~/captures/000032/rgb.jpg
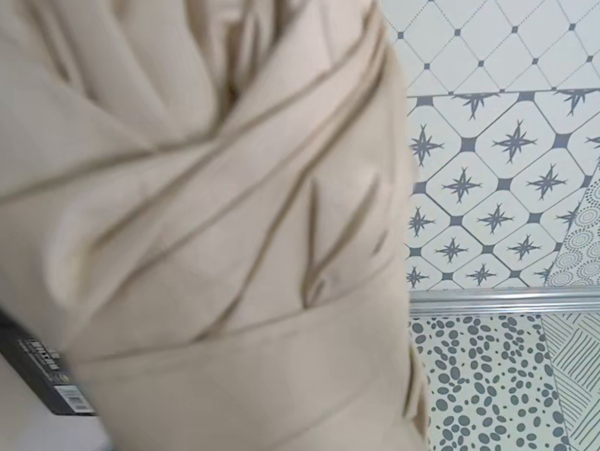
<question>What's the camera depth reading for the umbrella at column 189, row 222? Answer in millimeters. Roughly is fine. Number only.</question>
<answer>64</answer>
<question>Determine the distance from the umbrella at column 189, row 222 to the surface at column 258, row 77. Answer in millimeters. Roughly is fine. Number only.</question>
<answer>18</answer>
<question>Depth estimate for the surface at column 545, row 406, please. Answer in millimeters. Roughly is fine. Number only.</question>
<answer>729</answer>
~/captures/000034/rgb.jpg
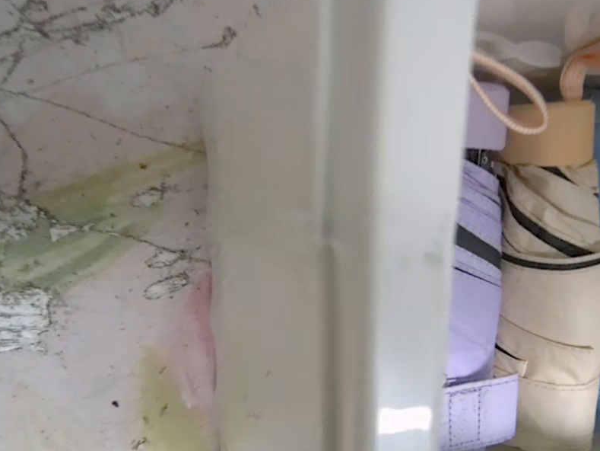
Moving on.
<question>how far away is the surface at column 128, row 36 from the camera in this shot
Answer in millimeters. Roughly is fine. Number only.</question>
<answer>178</answer>
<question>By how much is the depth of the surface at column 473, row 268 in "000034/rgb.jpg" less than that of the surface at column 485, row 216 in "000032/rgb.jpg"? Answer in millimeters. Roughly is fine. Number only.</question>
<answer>502</answer>
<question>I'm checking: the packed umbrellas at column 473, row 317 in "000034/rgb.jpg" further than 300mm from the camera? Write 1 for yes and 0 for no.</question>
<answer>0</answer>
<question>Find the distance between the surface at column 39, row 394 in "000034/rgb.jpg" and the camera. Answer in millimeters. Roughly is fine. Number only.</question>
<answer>181</answer>
